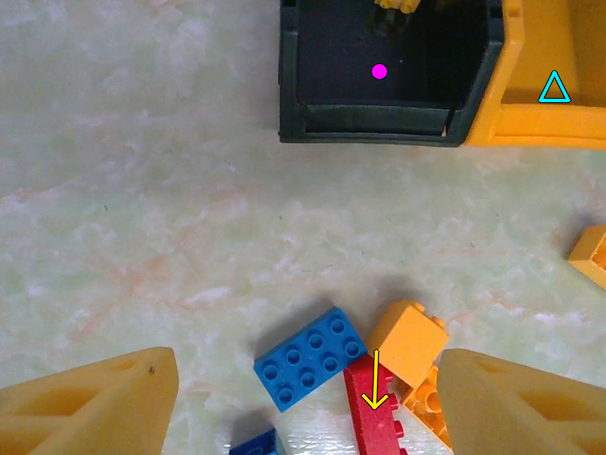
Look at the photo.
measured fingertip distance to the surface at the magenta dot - 23.3 centimetres
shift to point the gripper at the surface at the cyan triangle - 18.6 centimetres right, 2.9 centimetres up
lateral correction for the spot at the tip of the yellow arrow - 3.9 centimetres right
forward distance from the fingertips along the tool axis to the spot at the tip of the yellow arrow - 6.8 centimetres
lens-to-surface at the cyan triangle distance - 28.1 centimetres
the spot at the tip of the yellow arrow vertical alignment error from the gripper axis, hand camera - 12.3 centimetres down
